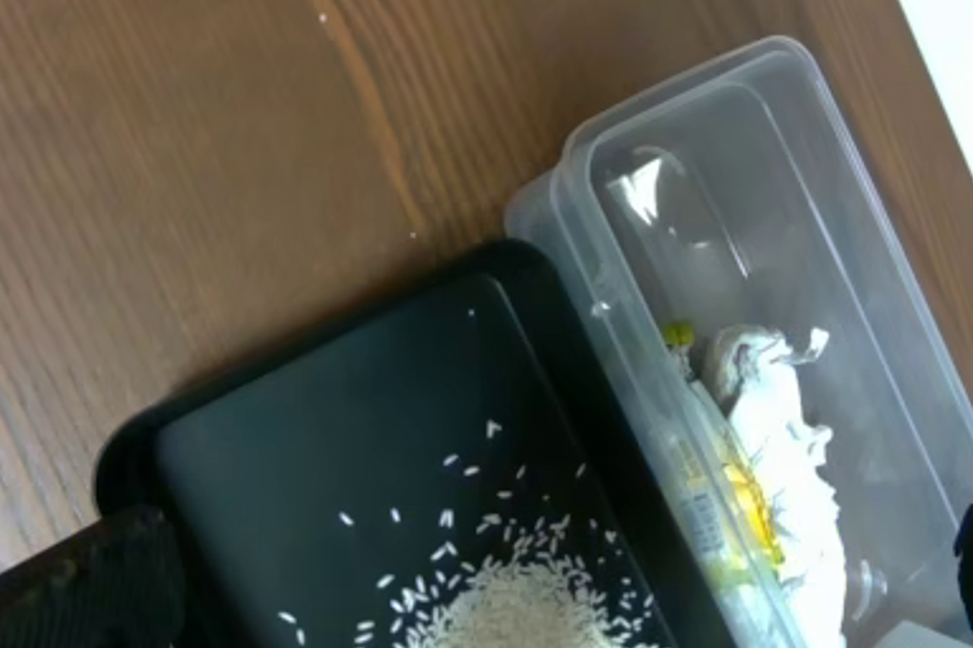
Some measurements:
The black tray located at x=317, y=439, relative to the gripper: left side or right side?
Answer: left
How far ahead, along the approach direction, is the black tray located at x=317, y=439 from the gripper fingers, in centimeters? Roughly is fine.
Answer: 20 centimeters
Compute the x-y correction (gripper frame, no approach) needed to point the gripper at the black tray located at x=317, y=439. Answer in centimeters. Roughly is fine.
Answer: 10 centimeters left / 14 centimeters down
